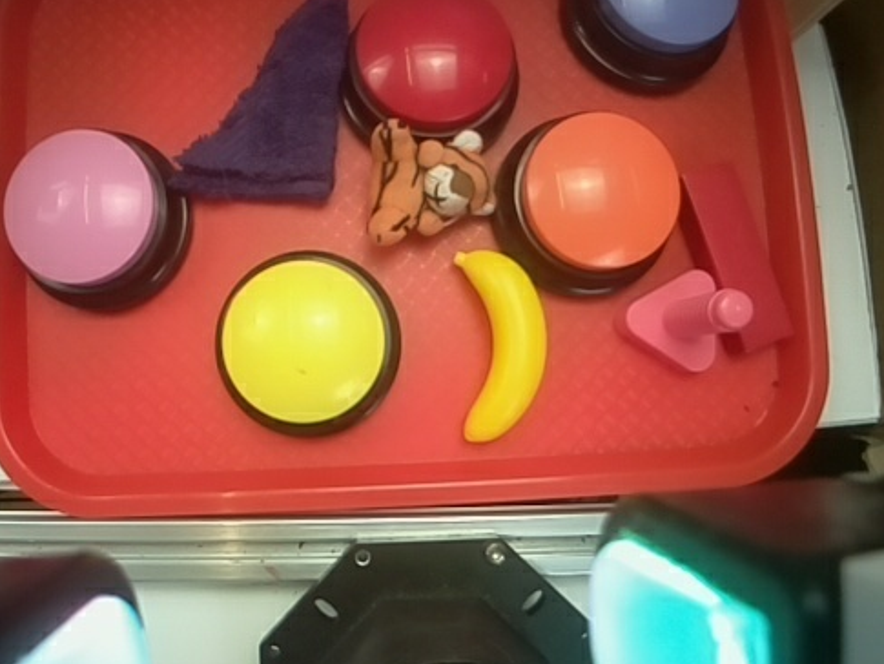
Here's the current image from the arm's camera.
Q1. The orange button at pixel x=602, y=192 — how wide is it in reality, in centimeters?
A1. About 7.6 cm across.

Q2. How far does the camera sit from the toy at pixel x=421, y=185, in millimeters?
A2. The camera is 266 mm from the toy at pixel x=421, y=185.

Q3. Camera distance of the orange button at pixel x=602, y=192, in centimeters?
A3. Its depth is about 25.9 cm.

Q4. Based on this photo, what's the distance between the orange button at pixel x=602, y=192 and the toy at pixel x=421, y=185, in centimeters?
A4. Just about 7.9 cm.

